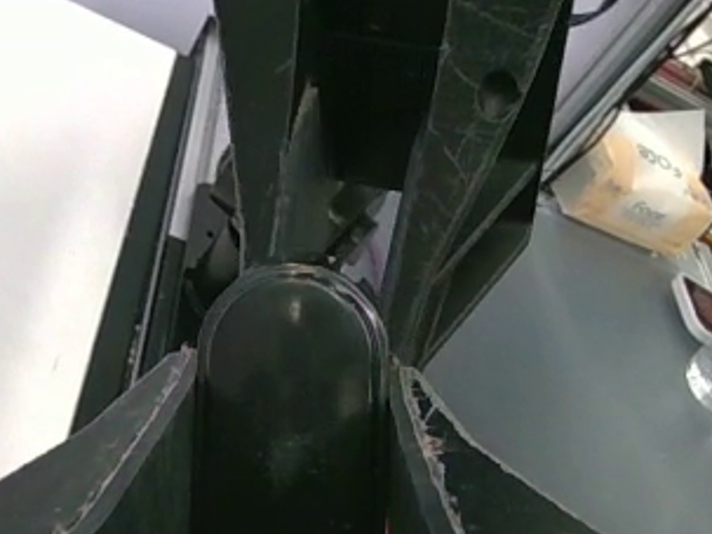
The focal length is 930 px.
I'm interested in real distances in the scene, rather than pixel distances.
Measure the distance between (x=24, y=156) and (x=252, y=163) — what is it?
0.403 metres

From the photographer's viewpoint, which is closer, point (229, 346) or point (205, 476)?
point (205, 476)

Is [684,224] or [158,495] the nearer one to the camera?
[158,495]

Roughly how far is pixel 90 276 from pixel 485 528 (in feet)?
1.525

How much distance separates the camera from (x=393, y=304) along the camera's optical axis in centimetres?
19.1

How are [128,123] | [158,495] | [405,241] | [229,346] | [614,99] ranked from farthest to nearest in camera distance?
1. [614,99]
2. [128,123]
3. [405,241]
4. [229,346]
5. [158,495]

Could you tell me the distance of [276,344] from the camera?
0.127m

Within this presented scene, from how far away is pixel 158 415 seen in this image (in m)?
0.116

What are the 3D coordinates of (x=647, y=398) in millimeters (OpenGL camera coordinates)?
(231, -105, -741)

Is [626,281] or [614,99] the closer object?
[614,99]

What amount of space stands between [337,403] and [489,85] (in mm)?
84

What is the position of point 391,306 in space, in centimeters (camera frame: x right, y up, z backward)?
(0.7, -0.8, -19.1)

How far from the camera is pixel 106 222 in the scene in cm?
55.3

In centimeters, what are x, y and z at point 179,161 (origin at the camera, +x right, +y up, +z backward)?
(-12.0, 7.2, -62.5)

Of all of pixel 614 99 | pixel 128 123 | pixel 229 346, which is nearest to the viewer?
pixel 229 346

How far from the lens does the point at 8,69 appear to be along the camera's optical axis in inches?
23.55

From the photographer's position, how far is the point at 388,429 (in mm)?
129

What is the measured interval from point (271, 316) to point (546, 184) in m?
0.709

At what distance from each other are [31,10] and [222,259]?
0.279 meters

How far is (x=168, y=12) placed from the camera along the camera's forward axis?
74.3cm

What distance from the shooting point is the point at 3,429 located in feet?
1.400

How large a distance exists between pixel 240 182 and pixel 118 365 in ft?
1.042

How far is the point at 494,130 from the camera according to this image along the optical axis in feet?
0.606
